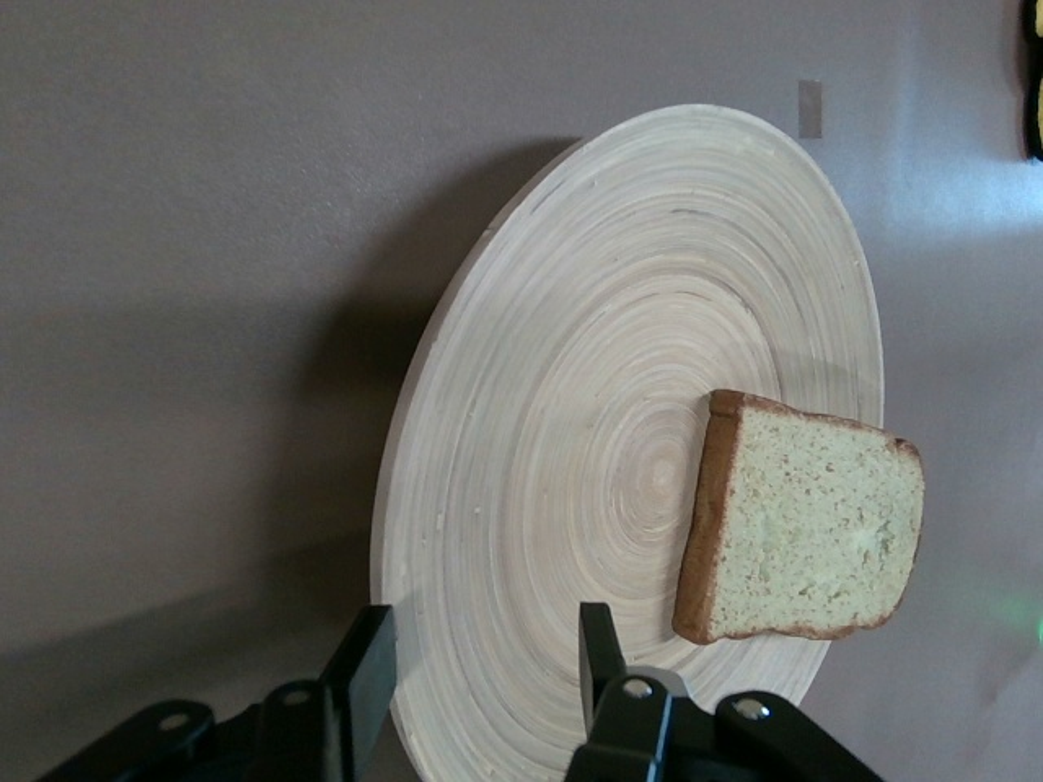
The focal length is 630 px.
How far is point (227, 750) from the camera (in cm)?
10.8
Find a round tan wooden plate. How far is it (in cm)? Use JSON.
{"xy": [678, 259], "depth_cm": 24.5}
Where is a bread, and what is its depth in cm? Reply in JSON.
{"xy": [809, 500], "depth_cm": 28.9}
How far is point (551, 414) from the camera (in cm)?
22.1
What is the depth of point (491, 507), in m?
0.204
